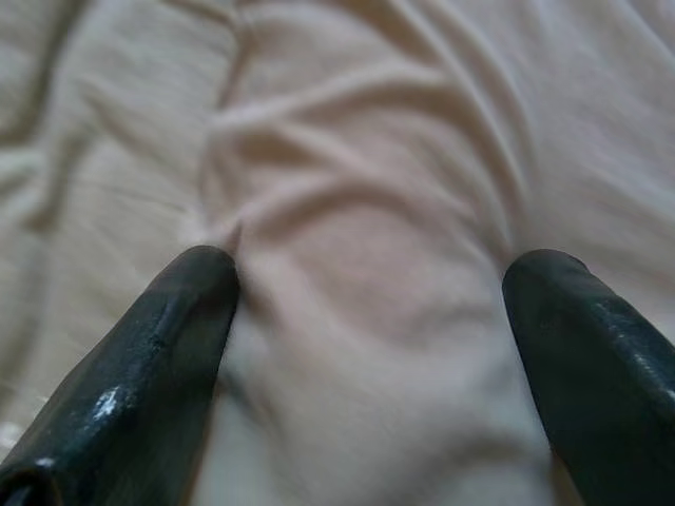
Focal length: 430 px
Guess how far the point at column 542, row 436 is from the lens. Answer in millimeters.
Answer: 76mm, roughly.
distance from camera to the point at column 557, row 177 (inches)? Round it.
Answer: 4in.
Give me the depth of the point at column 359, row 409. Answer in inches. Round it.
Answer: About 3in from the camera.
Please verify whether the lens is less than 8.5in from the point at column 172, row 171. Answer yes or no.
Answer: Yes.
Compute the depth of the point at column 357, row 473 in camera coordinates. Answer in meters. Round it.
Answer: Somewhere near 0.07m.
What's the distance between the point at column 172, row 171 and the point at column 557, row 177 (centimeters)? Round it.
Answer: I get 11cm.
